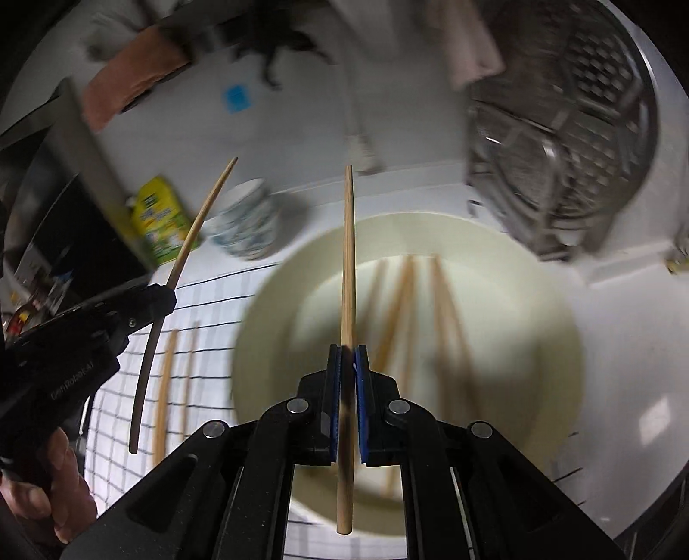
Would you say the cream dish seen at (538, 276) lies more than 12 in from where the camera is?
No.
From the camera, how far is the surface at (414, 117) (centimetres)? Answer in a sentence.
Relative to the camera, the surface at (414, 117) sits at a depth of 34.1 cm.
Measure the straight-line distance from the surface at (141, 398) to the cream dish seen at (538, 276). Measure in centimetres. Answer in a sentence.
The real-world distance between the surface at (141, 398) and the cream dish seen at (538, 276) is approximately 32.4 cm.
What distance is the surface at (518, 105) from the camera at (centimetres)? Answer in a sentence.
In camera coordinates, the surface at (518, 105) has a depth of 20.7 cm.
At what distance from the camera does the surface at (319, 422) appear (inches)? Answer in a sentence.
The surface at (319, 422) appears at a camera distance of 2.9 in.
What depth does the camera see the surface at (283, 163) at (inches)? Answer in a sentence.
Along the camera's viewing axis, the surface at (283, 163) is 15.8 in out.
